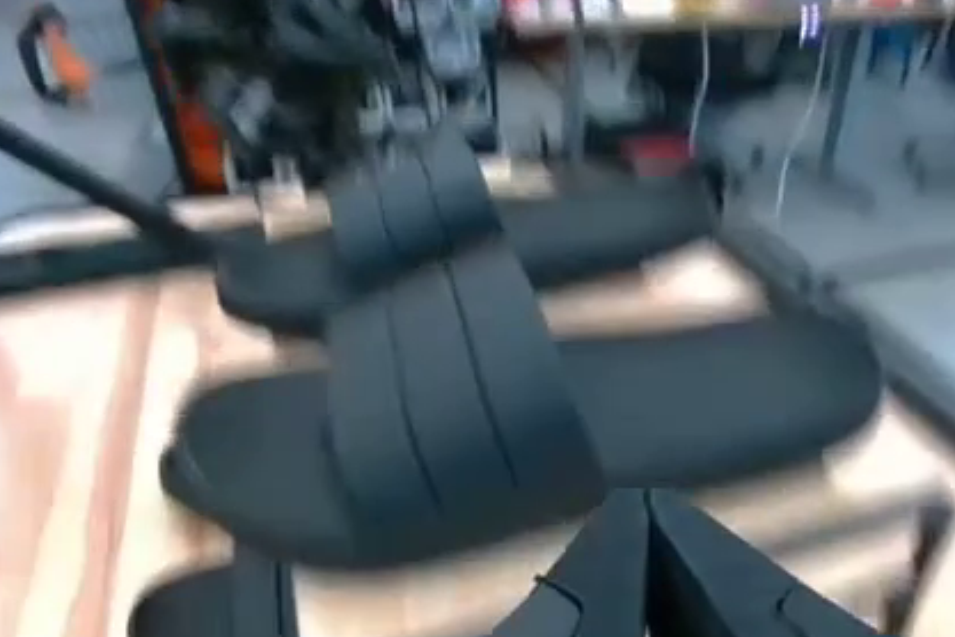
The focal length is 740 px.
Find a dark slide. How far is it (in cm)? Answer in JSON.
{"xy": [415, 211], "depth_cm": 34.2}
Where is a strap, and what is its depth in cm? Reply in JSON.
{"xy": [511, 344], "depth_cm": 24.1}
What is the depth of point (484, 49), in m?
2.029
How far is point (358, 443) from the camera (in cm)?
23.1
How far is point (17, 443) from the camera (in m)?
0.511
